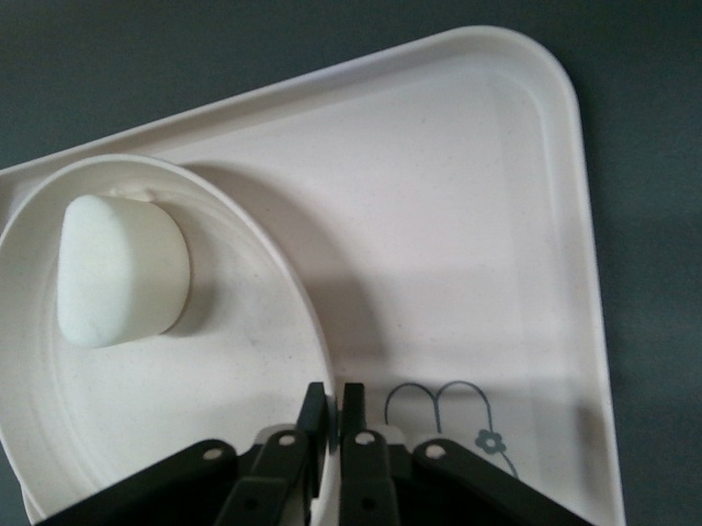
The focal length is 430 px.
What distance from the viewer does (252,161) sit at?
0.18 m

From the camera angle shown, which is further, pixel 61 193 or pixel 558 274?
pixel 61 193

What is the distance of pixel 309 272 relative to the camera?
17.3cm

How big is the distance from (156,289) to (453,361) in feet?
0.39

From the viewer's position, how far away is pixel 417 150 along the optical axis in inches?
6.05

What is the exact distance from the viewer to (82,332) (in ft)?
0.52

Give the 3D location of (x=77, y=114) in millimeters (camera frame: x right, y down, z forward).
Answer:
(-136, -74, 207)

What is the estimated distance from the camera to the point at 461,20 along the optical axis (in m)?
0.15

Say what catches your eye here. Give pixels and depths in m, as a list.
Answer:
- bun [122, 269]: 0.156 m
- plate [166, 416]: 0.200 m
- tray [461, 219]: 0.151 m

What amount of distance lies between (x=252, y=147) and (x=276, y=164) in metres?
0.01

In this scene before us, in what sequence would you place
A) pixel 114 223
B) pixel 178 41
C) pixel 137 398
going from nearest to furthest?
pixel 114 223 → pixel 178 41 → pixel 137 398

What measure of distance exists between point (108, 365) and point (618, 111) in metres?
0.24

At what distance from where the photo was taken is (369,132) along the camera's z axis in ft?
0.52

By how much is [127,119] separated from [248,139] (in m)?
0.07

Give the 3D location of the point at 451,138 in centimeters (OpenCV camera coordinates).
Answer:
(3.4, -4.4, 14.9)

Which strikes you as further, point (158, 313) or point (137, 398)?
point (137, 398)

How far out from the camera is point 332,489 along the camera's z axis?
162 mm

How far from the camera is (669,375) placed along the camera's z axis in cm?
13.4
